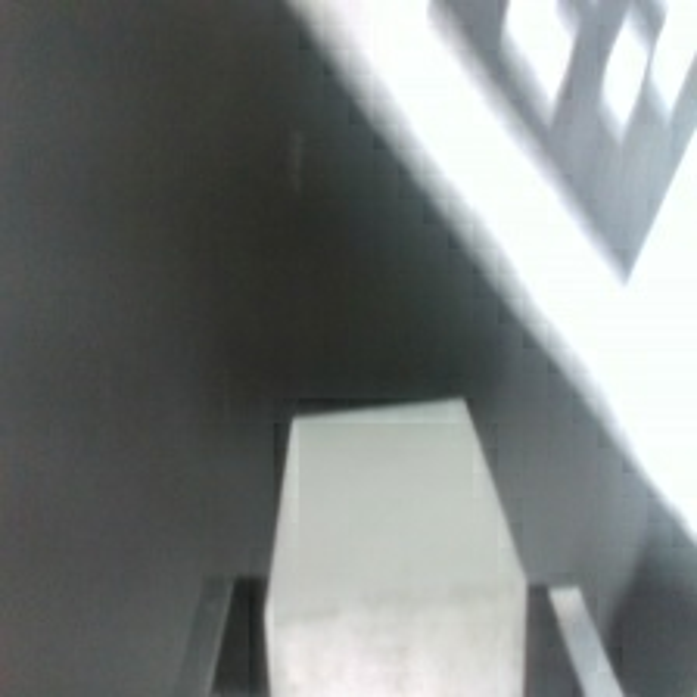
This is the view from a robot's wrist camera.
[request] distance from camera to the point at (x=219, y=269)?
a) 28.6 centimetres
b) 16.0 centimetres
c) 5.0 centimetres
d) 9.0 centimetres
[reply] d
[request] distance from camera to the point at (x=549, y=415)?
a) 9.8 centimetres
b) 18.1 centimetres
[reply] a
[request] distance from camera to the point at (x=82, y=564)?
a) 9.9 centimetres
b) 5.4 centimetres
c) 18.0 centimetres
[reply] a
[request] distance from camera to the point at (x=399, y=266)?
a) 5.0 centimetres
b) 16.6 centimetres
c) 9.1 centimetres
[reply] c
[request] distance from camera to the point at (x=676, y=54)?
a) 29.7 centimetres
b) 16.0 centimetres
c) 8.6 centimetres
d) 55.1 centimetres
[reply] c
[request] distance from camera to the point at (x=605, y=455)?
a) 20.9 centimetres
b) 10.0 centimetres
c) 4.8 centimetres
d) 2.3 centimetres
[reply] b
